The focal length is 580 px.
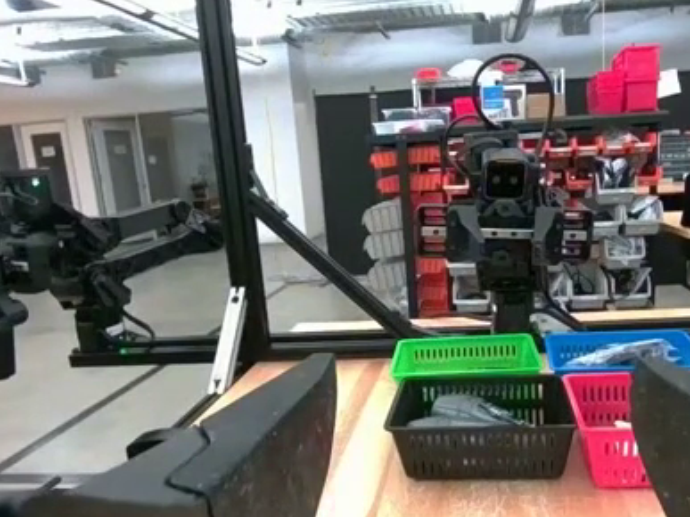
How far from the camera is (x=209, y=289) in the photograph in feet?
14.60

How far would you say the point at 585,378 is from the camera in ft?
1.62

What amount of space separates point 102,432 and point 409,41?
361.1 centimetres

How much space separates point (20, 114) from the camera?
5.36 m

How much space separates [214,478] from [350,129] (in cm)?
437.6

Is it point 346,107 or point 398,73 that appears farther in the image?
point 398,73

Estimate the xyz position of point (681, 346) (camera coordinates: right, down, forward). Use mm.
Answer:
(334, 87, 529)

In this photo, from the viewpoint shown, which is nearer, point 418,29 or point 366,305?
point 366,305

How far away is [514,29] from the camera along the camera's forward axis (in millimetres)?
4508

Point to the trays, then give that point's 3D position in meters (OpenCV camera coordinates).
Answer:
(485, 453), at (0.109, 0.151, 0.429)

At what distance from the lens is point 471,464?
0.43m

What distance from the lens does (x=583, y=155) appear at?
6.996 ft

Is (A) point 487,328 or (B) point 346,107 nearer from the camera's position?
(A) point 487,328

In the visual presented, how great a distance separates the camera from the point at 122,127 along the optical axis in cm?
528.6

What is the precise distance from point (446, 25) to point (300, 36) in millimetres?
1199

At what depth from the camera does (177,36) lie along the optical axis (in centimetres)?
501.4

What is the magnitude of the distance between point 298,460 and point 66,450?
2821 millimetres

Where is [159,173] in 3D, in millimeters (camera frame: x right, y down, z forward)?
(-1581, -729, 5309)
